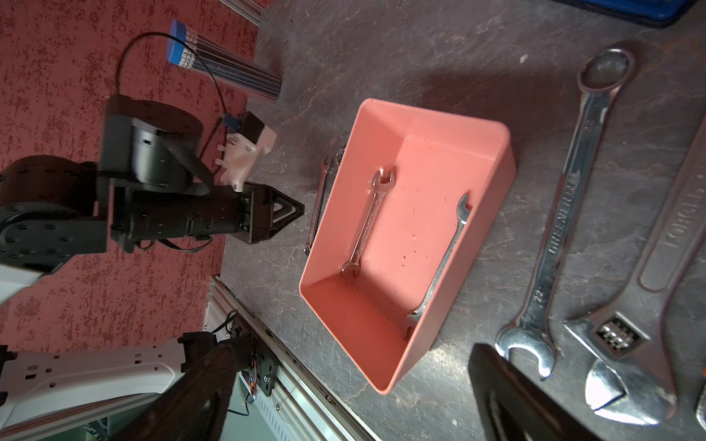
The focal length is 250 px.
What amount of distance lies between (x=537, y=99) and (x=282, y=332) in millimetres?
503

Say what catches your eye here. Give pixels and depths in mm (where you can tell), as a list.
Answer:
- slim wrench [441,265]
- short double-ended wrench [368,222]: 348 mm

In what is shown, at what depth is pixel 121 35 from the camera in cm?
53.4

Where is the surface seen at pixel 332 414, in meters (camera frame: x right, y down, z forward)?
(-0.032, 0.271, 0.383)

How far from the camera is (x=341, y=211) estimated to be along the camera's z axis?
316 millimetres

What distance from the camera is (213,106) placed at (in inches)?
27.02

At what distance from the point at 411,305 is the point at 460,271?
9.4cm

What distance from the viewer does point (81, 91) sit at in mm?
508

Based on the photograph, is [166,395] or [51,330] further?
[51,330]

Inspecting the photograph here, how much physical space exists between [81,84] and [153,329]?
0.57m

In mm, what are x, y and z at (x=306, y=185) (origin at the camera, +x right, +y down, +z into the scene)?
(-88, -62, 474)

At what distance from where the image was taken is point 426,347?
0.869ft

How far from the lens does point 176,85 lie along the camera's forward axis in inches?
24.35

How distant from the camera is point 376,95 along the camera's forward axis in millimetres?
374

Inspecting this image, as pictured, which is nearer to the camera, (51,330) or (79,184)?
(79,184)

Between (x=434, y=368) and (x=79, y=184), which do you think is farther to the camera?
(x=434, y=368)

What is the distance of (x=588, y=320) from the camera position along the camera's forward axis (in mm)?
197

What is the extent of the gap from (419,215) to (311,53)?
0.39 metres
